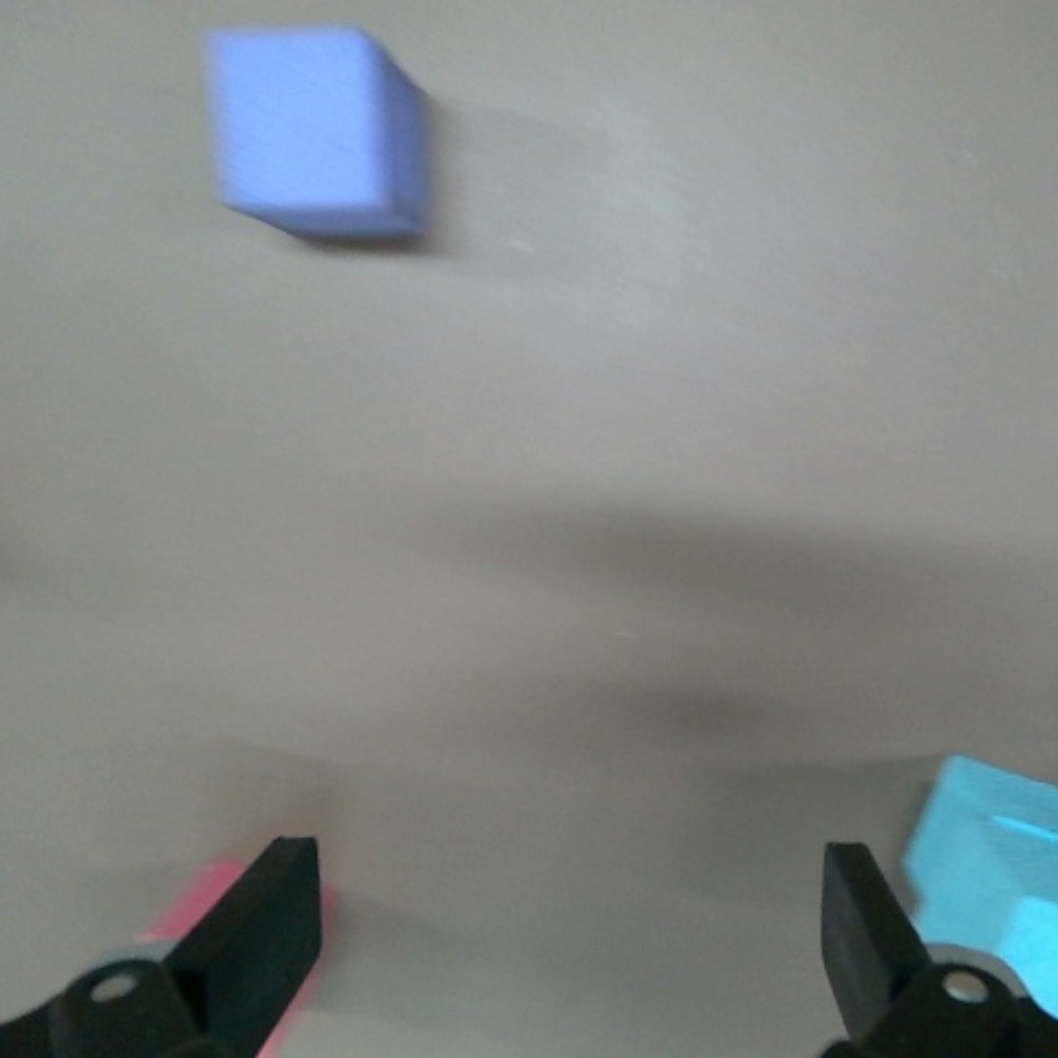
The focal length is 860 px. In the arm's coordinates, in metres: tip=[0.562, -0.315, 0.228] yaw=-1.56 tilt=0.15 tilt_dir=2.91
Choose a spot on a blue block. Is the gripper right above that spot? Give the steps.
Blue block: pixel (316, 111)
Where the gripper would land: (623, 557)
Error right in the image ~ -0.104 m
Error up in the image ~ 0.179 m
Image right, in the arm's axes = (cos(yaw), sin(yaw)) = (cos(-1.56), sin(-1.56)) = (0.011, -1.000)
Image up, in the arm's axes = (-sin(yaw), cos(yaw)) = (1.000, 0.011)
Move = error right * image right + error up * image up = -0.104 * (0.011, -1.000) + 0.179 * (1.000, 0.011) = (0.178, 0.106) m
Target = tip + move = (0.562, -0.315) + (0.178, 0.106) = (0.740, -0.209) m
Distance to move = sqrt(0.178**2 + 0.106**2) = 0.207 m
Lined up (within 0.02 m)? 0.207 >= 0.02, so no
